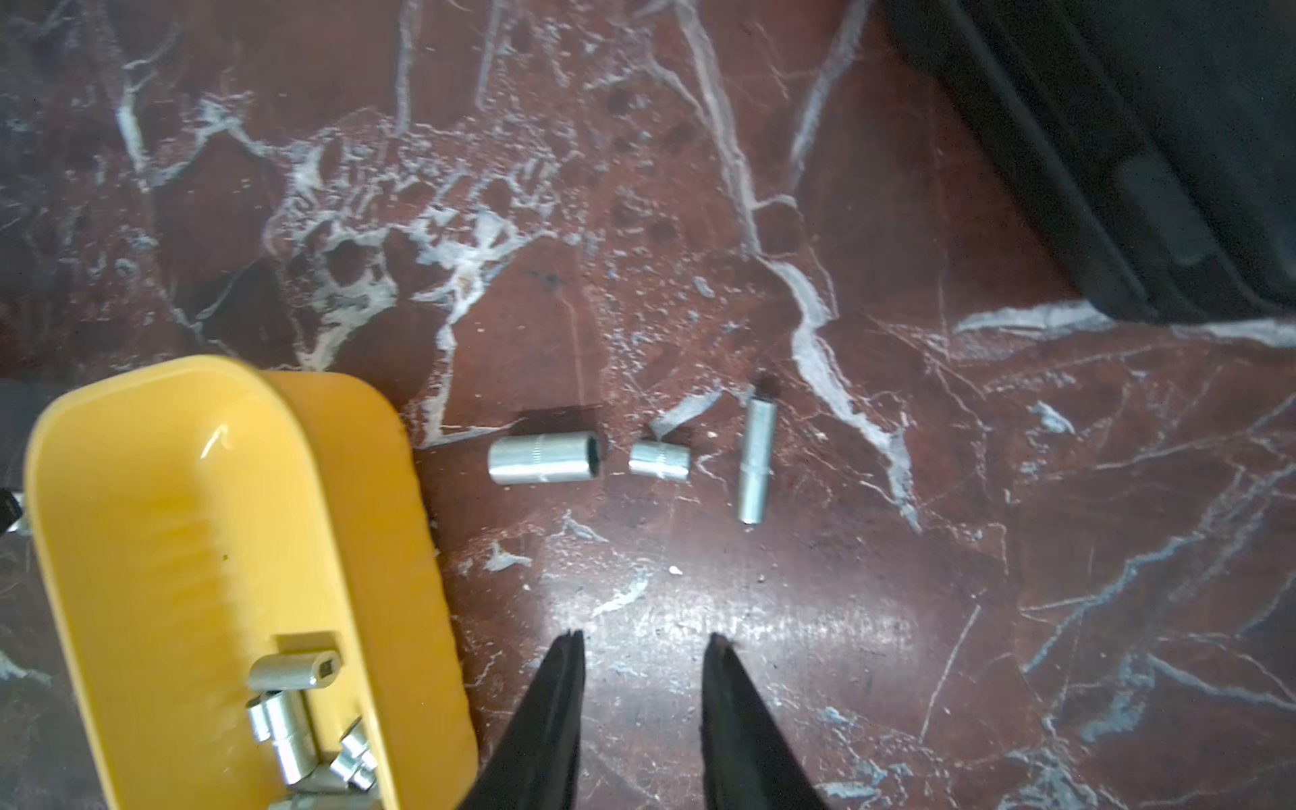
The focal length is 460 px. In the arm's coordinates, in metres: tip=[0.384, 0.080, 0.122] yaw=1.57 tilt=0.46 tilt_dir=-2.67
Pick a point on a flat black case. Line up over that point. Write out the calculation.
Flat black case: pixel (1122, 140)
Going straight down, the gripper lands at: (694, 507)
Gap right in the picture ≈ 0.110 m
Gap up in the picture ≈ 0.109 m
Picture right, in the arm's axes = (cos(yaw), sin(yaw)) = (cos(1.57), sin(1.57)) = (0.001, 1.000)
Picture up, in the arm's axes = (-sin(yaw), cos(yaw)) = (-1.000, 0.001)
Move = gap right × picture right + gap up × picture up = 0.110 × (0.001, 1.000) + 0.109 × (-1.000, 0.001) = (-0.109, 0.110) m
New position = tip + move = (0.384, 0.080) + (-0.109, 0.110) = (0.275, 0.190) m
Distance to move = √((-0.109)² + 0.110²) = 0.155 m
Lined up already (within 0.02 m)? 0.155 ≥ 0.02, so no
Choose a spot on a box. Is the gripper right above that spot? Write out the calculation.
Box: pixel (176, 525)
Going straight down, the gripper lands at: (694, 507)
Gap right in the picture ≈ -0.276 m
Gap up in the picture ≈ -0.023 m
Picture right, in the arm's axes = (cos(yaw), sin(yaw)) = (cos(1.57), sin(1.57)) = (0.001, 1.000)
Picture up, in the arm's axes = (-sin(yaw), cos(yaw)) = (-1.000, 0.001)
Move = gap right × picture right + gap up × picture up = -0.276 × (0.001, 1.000) + (-0.023) × (-1.000, 0.001) = (0.023, -0.276) m
New position = tip + move = (0.384, 0.080) + (0.023, -0.276) = (0.407, -0.196) m
Distance to move = √(0.023² + (-0.276)²) = 0.277 m
Lined up (within 0.02 m)? 0.277 ≥ 0.02, so no
